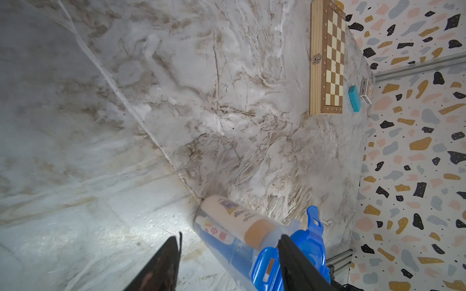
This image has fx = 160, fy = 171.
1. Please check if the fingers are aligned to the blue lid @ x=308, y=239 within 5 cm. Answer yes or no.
no
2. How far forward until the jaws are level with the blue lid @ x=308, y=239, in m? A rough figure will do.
The blue lid @ x=308, y=239 is 0.04 m ahead.
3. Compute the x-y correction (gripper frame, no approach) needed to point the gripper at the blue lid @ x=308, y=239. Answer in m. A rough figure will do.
It's 0.08 m right and 0.06 m down.
